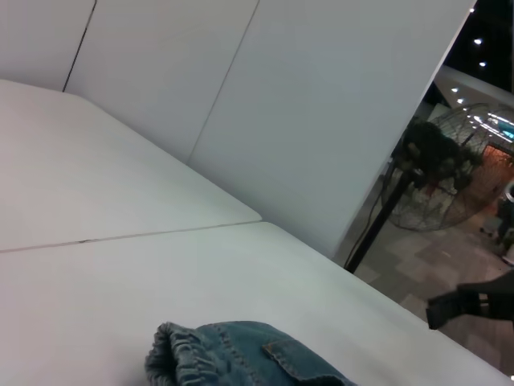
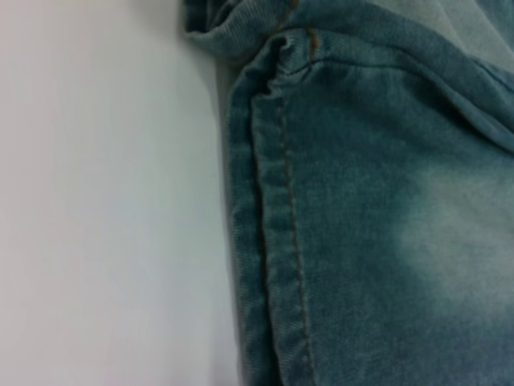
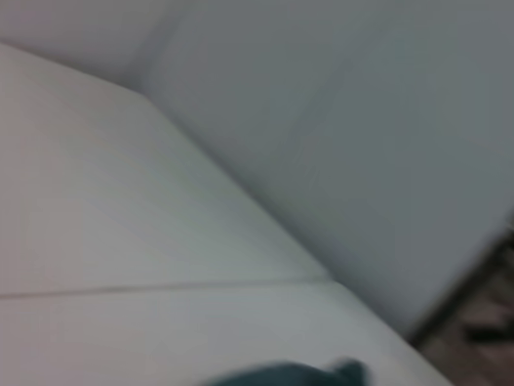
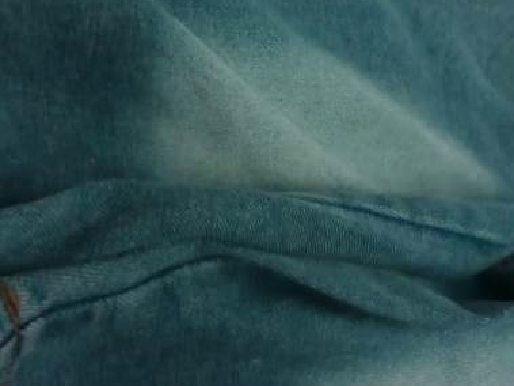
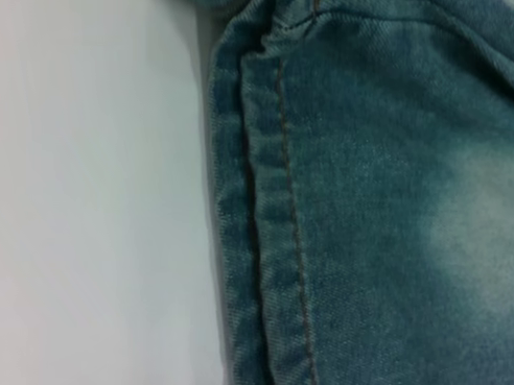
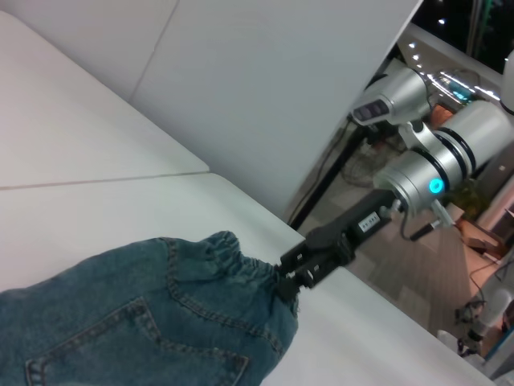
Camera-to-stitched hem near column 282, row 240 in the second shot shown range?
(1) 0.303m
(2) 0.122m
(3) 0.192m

3

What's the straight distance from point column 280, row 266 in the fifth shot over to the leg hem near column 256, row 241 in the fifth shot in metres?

0.012m.

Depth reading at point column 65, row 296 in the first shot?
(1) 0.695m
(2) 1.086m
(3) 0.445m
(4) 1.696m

3

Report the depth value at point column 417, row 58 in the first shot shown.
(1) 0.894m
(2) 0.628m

1

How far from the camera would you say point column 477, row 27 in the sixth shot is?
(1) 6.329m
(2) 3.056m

1

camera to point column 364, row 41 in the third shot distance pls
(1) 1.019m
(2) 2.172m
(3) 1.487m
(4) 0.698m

1

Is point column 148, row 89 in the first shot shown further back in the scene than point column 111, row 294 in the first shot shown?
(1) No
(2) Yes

2

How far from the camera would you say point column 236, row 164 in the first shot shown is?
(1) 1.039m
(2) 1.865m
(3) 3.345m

1

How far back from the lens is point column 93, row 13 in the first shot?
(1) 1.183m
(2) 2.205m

1

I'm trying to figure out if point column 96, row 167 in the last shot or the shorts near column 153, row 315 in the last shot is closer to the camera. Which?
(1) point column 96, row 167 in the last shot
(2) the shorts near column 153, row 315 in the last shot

2

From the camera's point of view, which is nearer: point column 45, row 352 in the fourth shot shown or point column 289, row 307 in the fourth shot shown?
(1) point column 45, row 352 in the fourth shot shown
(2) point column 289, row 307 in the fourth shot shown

1

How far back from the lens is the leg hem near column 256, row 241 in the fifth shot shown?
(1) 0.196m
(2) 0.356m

1

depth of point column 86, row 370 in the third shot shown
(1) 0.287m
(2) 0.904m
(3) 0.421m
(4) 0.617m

3

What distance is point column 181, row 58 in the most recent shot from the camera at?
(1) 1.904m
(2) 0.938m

2

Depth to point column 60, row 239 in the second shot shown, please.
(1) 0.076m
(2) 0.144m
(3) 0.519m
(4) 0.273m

2

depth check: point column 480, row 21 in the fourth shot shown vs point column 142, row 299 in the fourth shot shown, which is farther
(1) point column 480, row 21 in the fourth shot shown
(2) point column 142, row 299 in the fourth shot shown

1

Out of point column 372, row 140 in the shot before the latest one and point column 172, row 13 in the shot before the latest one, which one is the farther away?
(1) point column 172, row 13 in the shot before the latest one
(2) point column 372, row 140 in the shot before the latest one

2

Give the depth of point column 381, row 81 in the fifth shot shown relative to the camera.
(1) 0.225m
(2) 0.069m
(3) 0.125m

1

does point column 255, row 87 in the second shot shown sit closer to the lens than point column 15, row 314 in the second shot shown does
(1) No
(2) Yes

1

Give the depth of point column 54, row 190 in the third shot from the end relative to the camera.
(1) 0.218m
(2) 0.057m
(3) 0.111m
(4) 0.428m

1

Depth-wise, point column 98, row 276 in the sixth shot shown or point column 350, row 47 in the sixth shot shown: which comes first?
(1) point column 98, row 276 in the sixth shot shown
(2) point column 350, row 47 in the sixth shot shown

1

